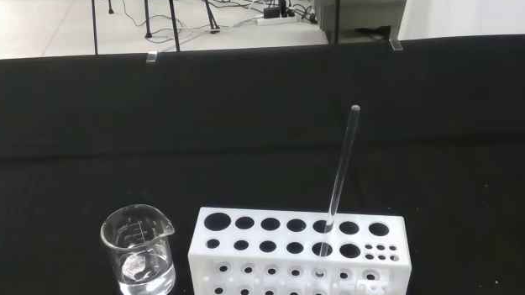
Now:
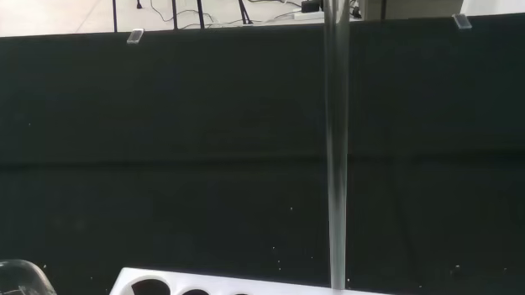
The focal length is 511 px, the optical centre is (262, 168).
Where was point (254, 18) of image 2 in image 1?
[220, 23]
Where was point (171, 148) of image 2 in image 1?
[197, 141]
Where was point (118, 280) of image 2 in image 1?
[200, 213]
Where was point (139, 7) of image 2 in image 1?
[110, 12]
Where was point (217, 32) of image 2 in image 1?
[215, 52]
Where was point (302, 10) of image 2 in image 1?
[264, 16]
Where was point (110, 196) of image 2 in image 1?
[161, 174]
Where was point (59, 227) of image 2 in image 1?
[131, 194]
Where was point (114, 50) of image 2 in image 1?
[138, 67]
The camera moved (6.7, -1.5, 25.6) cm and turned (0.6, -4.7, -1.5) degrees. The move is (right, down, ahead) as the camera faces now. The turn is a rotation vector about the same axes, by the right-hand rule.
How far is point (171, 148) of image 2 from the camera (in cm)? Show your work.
Match in image 1: (197, 141)
Lens distortion: small
With the camera's turn undone = (197, 141) rotated by (-0.6, 4.7, 1.5) degrees = (240, 145)
Disparity in x = 240 - 171 = 69 px
Pixels from centre = 240 - 262 = -22 px
Depth = (focal length × move right - pixels from centre × move ahead) / disparity = (511 × 6.7 - (-22) × 25.6) / 69 = (3423.7 - (-563.2)) / 69 = 3986.9 / 69 = 57.8 cm
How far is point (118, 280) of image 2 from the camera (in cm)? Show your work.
Match in image 1: (200, 213)
Lens distortion: small
With the camera's turn undone = (200, 213) rotated by (-0.6, 4.7, 1.5) degrees = (241, 217)
Disparity in x = 241 - 118 = 123 px
Pixels from centre = 241 - 262 = -21 px
Depth = (focal length × move right - pixels from centre × move ahead) / disparity = (511 × 6.7 - (-21) × 25.6) / 123 = (3423.7 - (-537.6)) / 123 = 3961.3 / 123 = 32.2 cm
